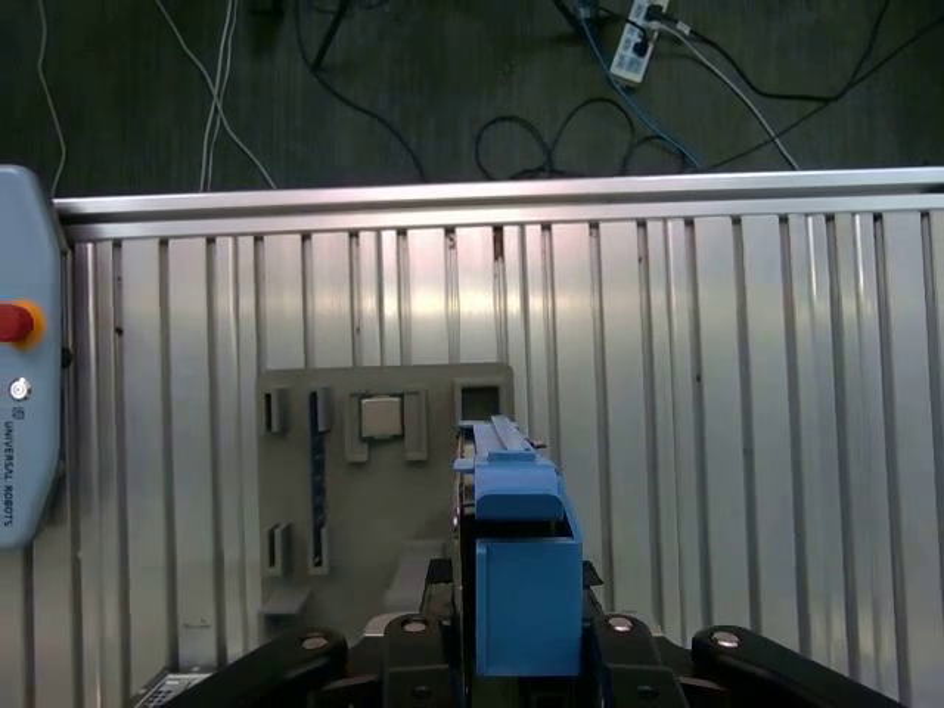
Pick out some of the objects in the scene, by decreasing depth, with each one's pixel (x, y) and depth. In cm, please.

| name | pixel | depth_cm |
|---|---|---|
| white power strip | [627, 65] | 133.2 |
| gray plastic board | [345, 518] | 47.2 |

